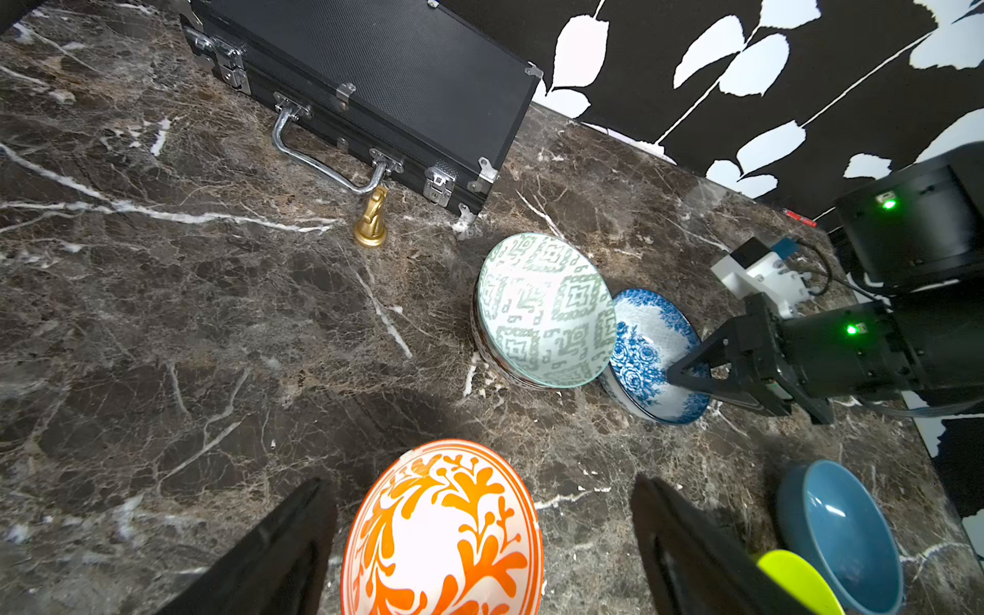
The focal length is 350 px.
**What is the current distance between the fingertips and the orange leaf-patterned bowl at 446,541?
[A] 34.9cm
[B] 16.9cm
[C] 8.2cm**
B

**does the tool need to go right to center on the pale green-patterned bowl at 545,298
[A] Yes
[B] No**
A

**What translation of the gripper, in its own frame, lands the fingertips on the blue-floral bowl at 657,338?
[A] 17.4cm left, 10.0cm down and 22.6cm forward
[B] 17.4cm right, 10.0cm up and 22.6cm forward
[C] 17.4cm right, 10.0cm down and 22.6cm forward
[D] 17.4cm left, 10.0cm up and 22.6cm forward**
C

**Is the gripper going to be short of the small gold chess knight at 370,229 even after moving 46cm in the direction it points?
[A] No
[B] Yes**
A

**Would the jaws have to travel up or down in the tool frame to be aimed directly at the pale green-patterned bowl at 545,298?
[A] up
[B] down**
B

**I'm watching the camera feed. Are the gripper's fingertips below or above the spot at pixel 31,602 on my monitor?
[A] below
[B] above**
B

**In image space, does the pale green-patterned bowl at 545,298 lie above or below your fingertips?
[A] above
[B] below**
A

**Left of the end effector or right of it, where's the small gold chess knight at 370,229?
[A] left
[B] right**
A

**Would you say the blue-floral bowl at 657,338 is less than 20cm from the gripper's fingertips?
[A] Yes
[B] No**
B

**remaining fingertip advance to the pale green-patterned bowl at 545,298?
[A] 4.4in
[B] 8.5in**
B

